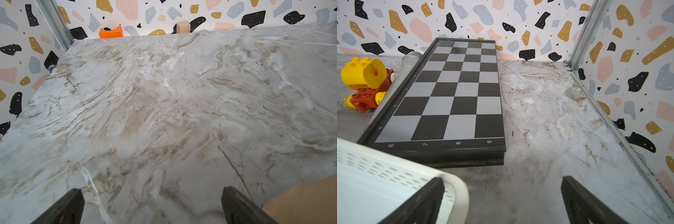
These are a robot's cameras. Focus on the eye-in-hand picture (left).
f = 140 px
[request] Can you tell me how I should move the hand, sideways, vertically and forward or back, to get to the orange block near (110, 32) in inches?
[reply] left by 4.5, up by 3.8, forward by 14.8
